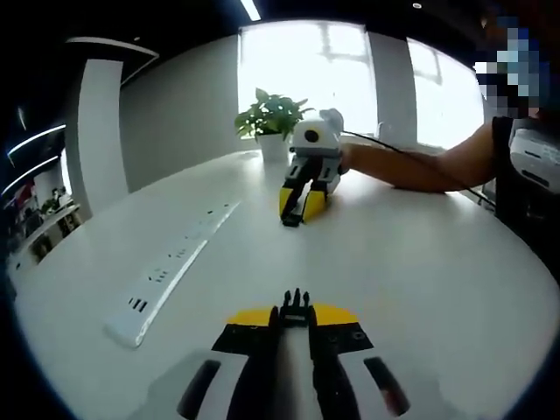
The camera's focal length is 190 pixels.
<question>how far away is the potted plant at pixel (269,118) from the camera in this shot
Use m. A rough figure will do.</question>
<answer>0.71</answer>
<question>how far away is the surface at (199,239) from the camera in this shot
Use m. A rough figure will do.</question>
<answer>0.23</answer>
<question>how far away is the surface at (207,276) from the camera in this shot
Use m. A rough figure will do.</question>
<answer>0.16</answer>
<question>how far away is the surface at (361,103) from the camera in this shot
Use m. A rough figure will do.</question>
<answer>1.88</answer>
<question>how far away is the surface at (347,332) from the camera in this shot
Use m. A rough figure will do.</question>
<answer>0.08</answer>
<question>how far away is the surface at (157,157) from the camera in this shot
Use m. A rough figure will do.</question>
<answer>2.20</answer>
